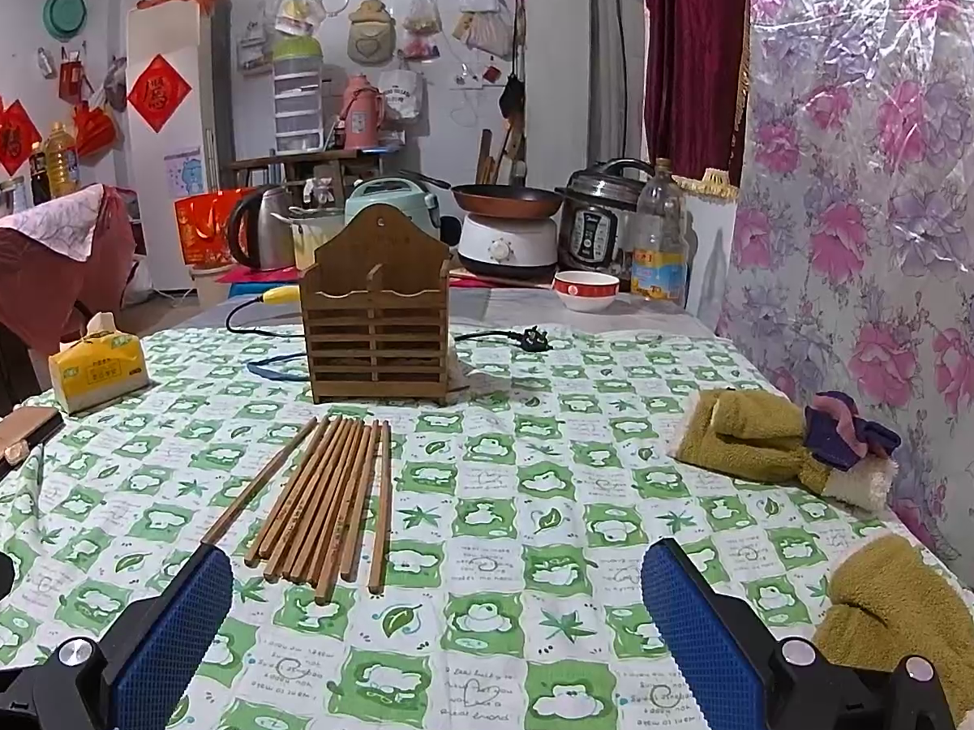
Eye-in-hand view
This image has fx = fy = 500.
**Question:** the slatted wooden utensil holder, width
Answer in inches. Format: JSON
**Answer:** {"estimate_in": 5.7}

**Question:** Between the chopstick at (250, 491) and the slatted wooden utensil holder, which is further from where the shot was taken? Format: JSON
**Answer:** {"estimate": "slatted wooden utensil holder"}

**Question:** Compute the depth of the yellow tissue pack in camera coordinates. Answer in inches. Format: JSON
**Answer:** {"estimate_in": 19.5}

